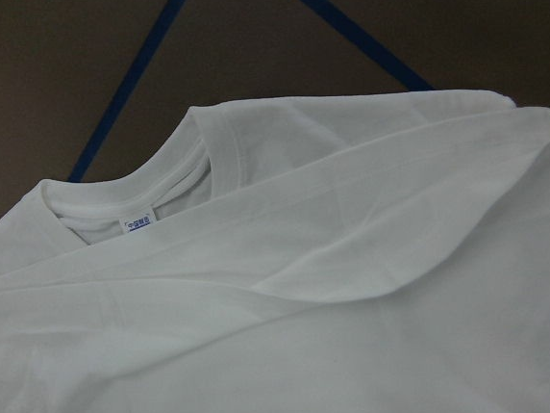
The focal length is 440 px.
Give me the depth of the spot at (x=221, y=147). (in mm) Reply in plain English.
The depth is 301 millimeters.
In terms of distance to the camera, which is greater: the spot at (x=421, y=67) or the spot at (x=14, y=371)? Reply in plain English.
The spot at (x=14, y=371), I'd say.
Which one is less deep in the scene, the spot at (x=247, y=41) or the spot at (x=59, y=171)? Reply in plain English.
The spot at (x=247, y=41) is closer.
Could you work out the distance between the spot at (x=247, y=41) and the spot at (x=14, y=371) (mm)? Reply in plain English.
Straight line: 363 millimeters.
In the actual world, the spot at (x=59, y=171) is how far from the spot at (x=93, y=112) (mm)? Reply in plain English.
It comes to 59 millimeters.
How much distance lies between the spot at (x=346, y=400) and the spot at (x=221, y=147), point to point (mm)? Reply in plain English.
200 millimeters or so.
please estimate depth for the spot at (x=346, y=400)
(in mm) Reply in plain English.
Depth: 321 millimeters.
